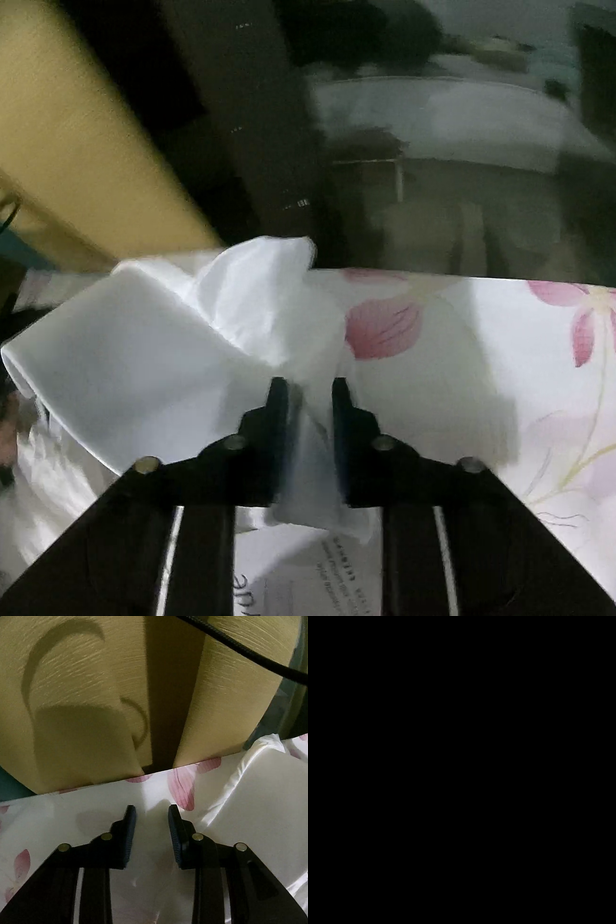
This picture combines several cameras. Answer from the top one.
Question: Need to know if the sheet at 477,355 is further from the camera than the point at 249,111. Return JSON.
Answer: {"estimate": false}

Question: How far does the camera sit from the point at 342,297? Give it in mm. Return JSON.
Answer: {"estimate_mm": 150}

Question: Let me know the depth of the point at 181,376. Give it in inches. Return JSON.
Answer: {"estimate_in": 5.4}

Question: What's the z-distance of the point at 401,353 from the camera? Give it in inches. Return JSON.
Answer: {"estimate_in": 4.9}

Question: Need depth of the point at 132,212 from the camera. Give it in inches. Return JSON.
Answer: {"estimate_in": 5.9}

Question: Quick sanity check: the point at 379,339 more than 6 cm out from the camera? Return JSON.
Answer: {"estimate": true}

